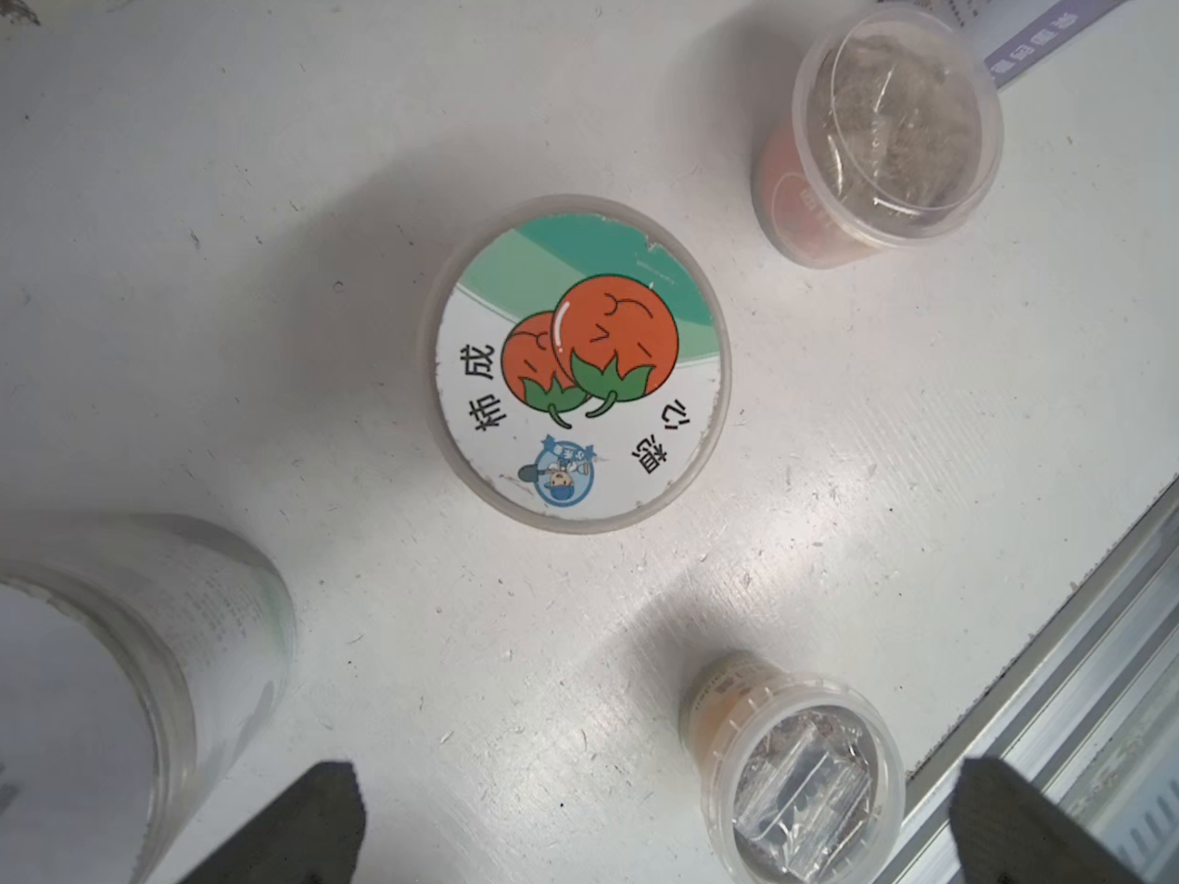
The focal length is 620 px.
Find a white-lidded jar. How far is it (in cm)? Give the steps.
Pixel: (787, 739)
Edges: (701, 804), (895, 749)
Span in pixels = √((895 − 701)² + (804 − 749)²) = 202 px
Physical span ≈ 6.9 cm
Distance = focal length × physical span / span in pixels = 620 × 6.9 / 202 = 21.2 cm
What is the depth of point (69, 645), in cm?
12.3
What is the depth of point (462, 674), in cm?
23.6
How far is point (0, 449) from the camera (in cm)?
20.0
